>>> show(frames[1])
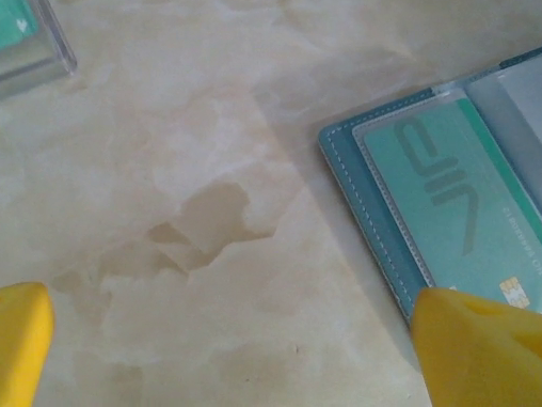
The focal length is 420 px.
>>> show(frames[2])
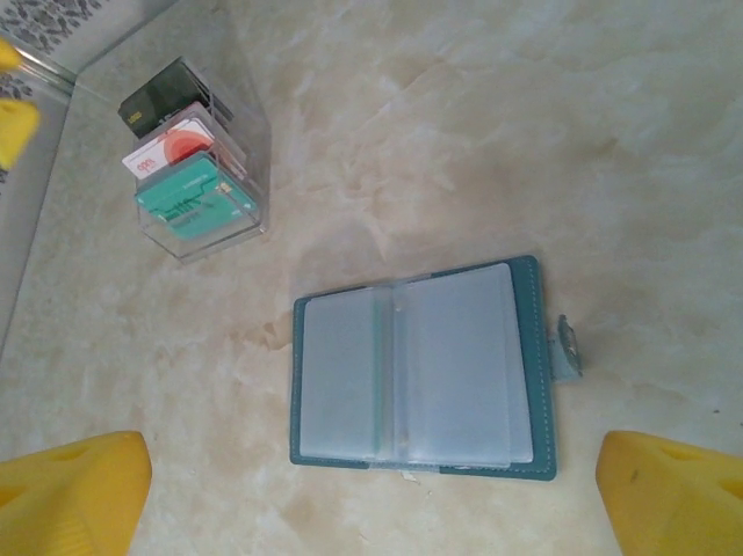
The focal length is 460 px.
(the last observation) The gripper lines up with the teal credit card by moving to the left.
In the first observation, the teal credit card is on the right.
